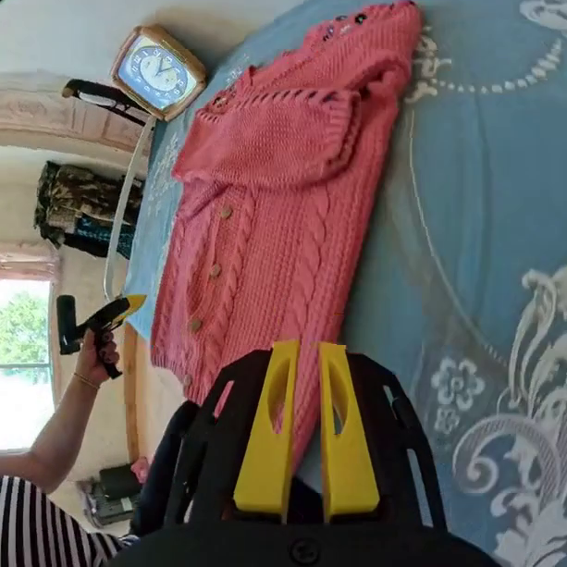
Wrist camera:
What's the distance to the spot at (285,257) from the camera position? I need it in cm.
Estimated at 29.3 cm.
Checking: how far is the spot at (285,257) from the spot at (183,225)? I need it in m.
About 0.352 m.
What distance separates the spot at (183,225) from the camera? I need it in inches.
Looks like 21.6 in.
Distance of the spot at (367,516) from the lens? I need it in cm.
Roughly 4.4 cm from the viewpoint.
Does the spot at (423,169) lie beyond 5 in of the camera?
yep
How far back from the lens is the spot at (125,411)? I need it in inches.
Around 110.5 in.
